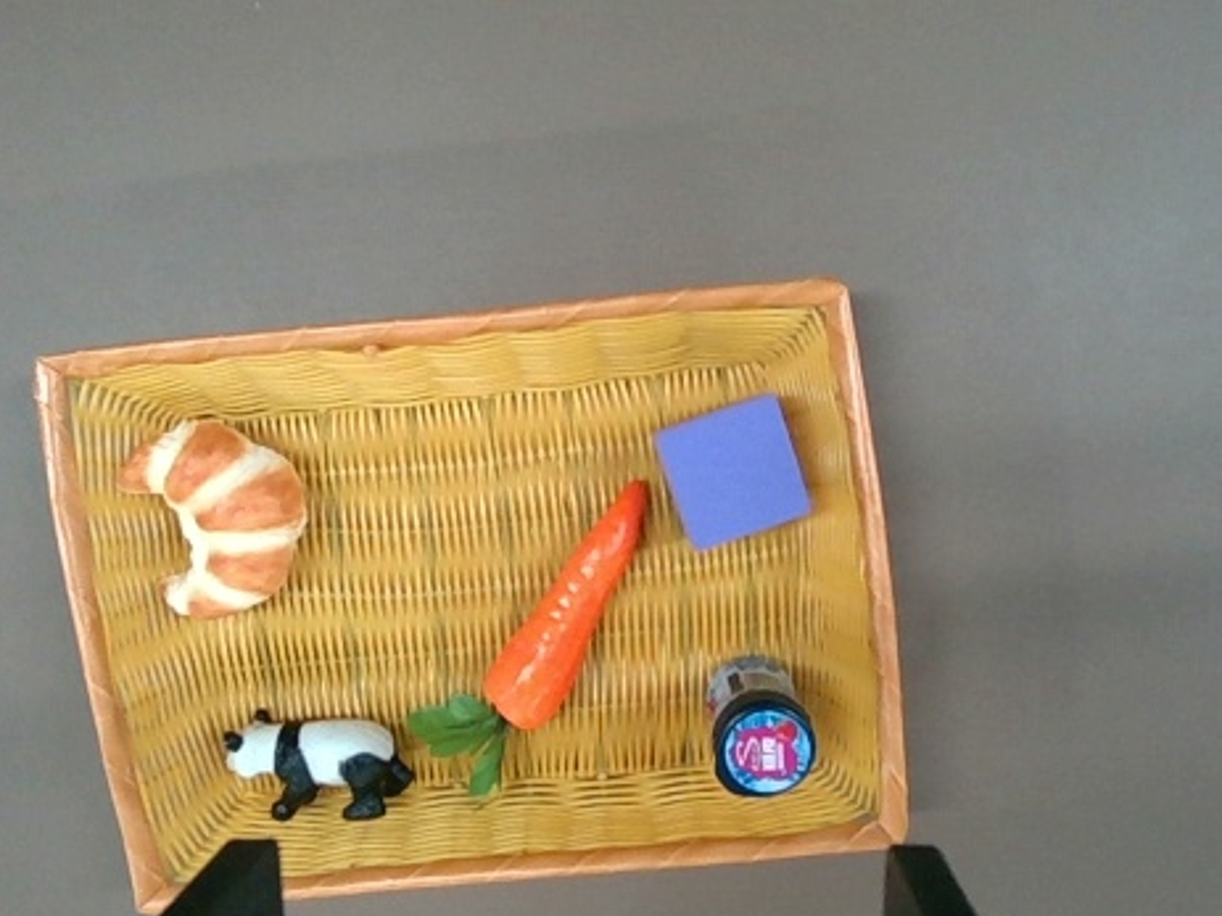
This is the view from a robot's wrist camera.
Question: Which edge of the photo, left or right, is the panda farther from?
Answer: right

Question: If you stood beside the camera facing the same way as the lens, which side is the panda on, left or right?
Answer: left

